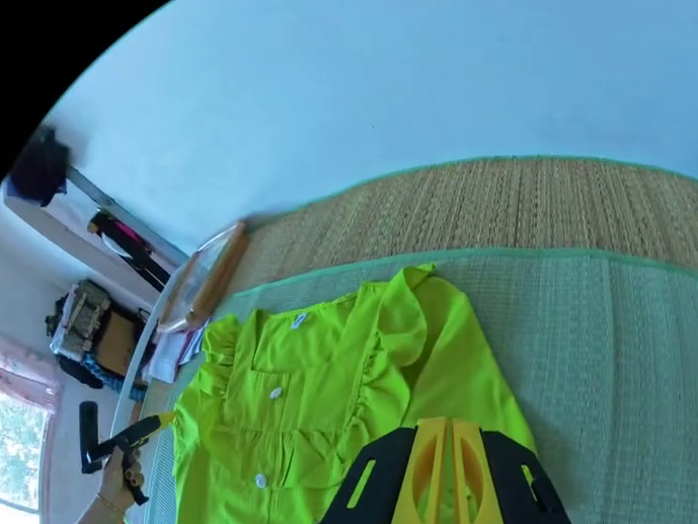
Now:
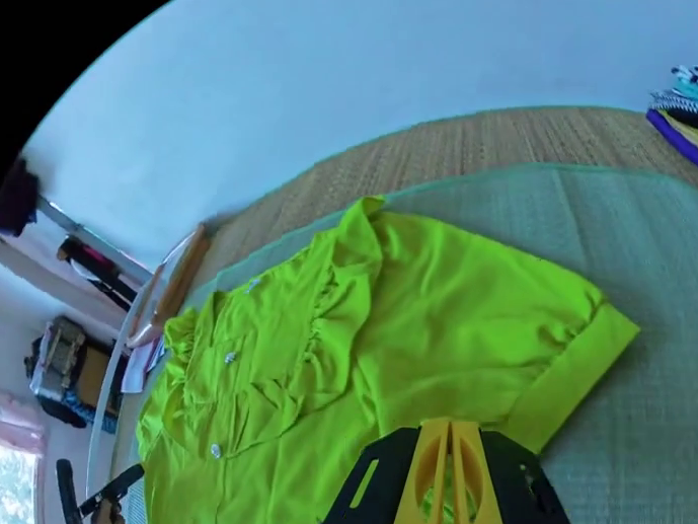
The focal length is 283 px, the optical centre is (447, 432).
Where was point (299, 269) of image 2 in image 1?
[346, 318]
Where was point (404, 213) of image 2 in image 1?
[454, 283]
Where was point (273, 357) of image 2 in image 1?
[320, 408]
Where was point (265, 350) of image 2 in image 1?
[313, 397]
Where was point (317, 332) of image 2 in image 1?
[365, 400]
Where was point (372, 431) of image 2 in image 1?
hidden
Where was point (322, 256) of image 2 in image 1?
[369, 317]
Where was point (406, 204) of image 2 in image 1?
[457, 272]
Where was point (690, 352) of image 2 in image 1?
[680, 481]
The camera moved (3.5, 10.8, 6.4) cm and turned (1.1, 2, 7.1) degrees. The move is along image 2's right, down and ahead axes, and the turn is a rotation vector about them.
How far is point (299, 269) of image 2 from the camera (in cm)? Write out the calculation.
Same point in image 1: (346, 318)
Lens distortion: too large to triangulate
Depth by eye ~ 40.4 cm
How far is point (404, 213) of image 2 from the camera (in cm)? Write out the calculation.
Same point in image 1: (454, 283)
Lens distortion: too large to triangulate
Depth by eye ~ 36.2 cm
